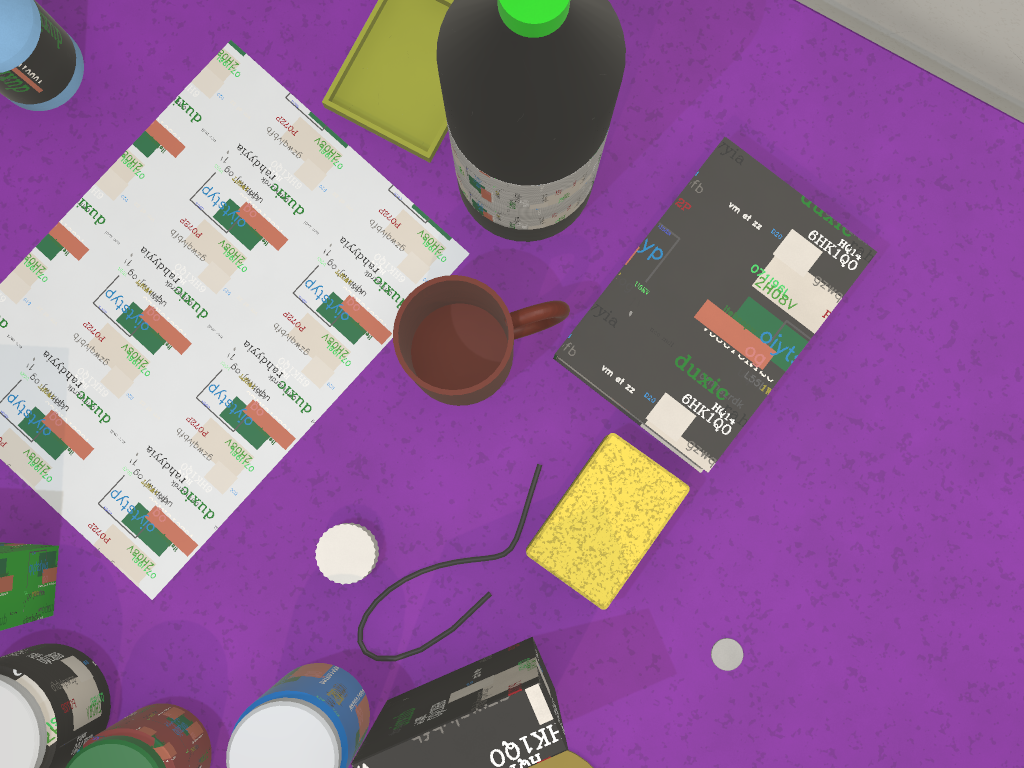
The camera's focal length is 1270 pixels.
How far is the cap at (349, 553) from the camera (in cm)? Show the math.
Actual span ≈ 3.8 cm
Edges: (316, 553), (378, 553)
Span in pixels = 378 - 316 = 62 px
Depth = focal length * actual span / span in pixels = 1270 * 3.8 / 62 = 77.8 cm
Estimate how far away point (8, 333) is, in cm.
81.3
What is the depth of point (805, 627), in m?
0.799
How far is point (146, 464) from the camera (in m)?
0.807
